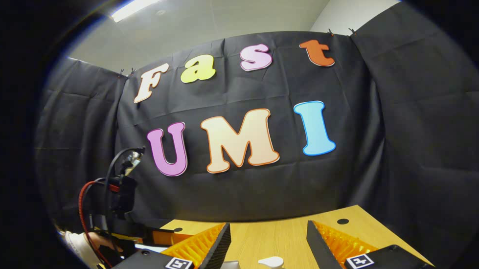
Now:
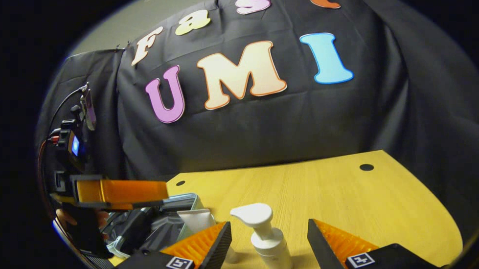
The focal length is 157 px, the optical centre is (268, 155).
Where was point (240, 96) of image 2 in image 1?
[239, 164]
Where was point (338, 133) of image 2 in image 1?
[320, 195]
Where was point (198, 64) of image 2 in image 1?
[202, 124]
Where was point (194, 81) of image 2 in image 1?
[197, 141]
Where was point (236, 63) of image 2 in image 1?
[237, 130]
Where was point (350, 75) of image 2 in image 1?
[332, 146]
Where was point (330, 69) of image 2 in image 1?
[317, 141]
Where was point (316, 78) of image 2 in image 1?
[304, 150]
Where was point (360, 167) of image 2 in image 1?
[338, 221]
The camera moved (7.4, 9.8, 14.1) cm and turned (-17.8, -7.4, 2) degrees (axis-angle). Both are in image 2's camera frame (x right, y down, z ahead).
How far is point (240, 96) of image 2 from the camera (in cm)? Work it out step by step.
In image 1: (239, 164)
Lens distortion: too large to triangulate
Estimated depth ≈ 64.8 cm
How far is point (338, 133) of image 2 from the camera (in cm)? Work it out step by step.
In image 1: (320, 195)
Lens distortion: too large to triangulate
Estimated depth ≈ 64.4 cm
